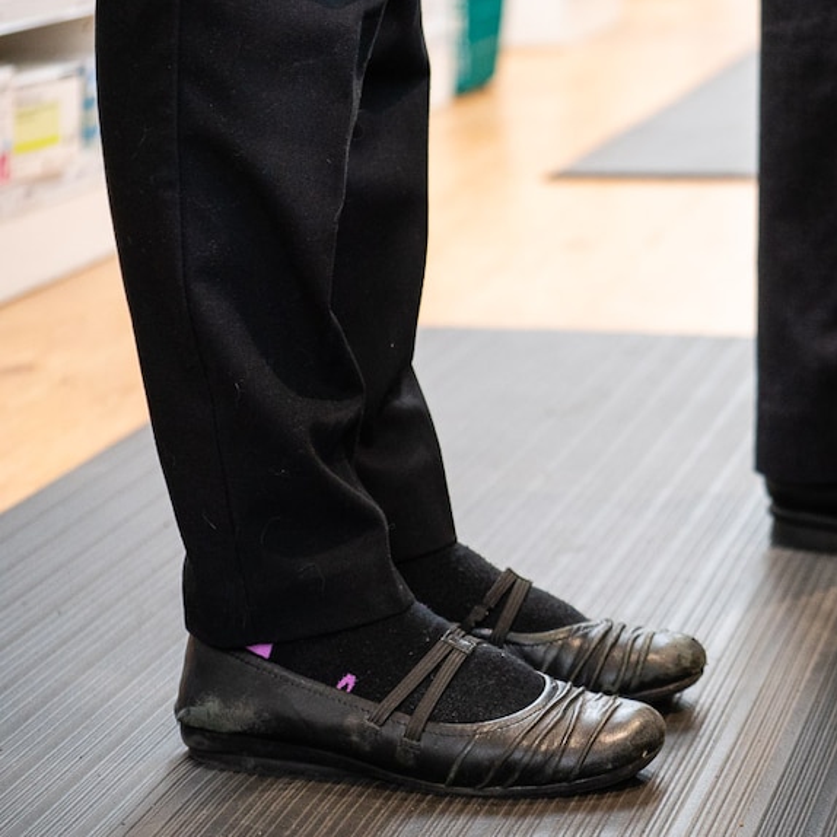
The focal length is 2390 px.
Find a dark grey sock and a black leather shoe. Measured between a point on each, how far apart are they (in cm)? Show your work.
Dark grey sock: pixel (397, 656), depth ≈ 121.6 cm
Black leather shoe: pixel (407, 744), depth ≈ 120.2 cm
Offset in the image plane ≈ 4.3 cm
Depth offset = 121.6 - 120.2 = 1.4 cm
Straight-line distance = √(offset in the image plane² + depth offset²) = √(4.3² + 1.4²) = 4.5 cm
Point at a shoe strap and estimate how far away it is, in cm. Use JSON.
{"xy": [419, 674], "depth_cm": 121.0}
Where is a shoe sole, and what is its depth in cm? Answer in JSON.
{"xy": [355, 769], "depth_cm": 122.1}
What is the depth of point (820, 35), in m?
1.413
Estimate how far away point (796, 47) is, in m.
1.426
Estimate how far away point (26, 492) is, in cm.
166.5
